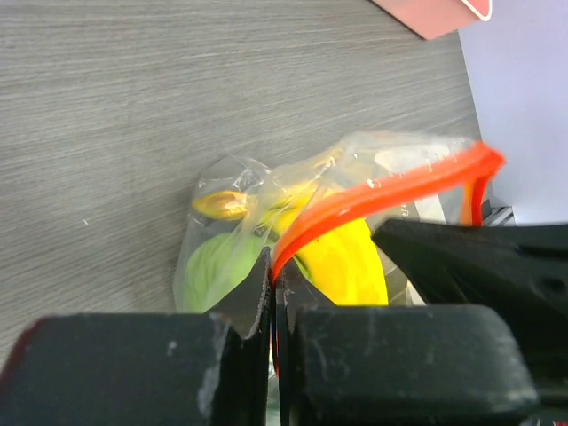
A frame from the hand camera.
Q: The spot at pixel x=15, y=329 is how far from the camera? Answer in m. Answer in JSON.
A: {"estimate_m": 0.215}
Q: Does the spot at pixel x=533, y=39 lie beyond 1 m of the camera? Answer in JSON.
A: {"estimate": false}
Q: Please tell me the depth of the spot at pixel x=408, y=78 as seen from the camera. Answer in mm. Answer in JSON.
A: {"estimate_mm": 486}
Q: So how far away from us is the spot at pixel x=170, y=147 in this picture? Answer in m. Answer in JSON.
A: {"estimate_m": 0.281}
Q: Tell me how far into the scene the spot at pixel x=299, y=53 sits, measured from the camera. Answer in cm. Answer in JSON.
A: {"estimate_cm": 36.9}
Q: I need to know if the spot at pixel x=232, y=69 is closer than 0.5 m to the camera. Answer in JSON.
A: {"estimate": true}
